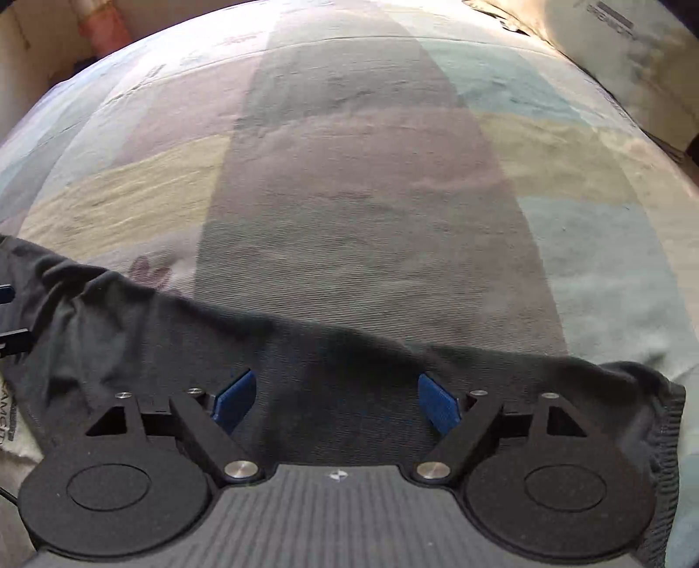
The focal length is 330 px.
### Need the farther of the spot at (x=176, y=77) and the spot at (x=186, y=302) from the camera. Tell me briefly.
My answer is the spot at (x=176, y=77).

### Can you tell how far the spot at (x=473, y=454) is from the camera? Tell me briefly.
The camera is 6.4 cm from the spot at (x=473, y=454).

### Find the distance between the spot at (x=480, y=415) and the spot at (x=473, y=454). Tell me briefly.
~1.7 cm

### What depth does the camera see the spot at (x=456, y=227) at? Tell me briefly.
Somewhere near 22.1 cm.

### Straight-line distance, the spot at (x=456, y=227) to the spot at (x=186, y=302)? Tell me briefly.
It's about 19.4 cm.

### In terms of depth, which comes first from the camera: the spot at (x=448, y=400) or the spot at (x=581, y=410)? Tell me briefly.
The spot at (x=448, y=400).

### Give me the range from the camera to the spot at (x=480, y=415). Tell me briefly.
Close to 7.9 cm.

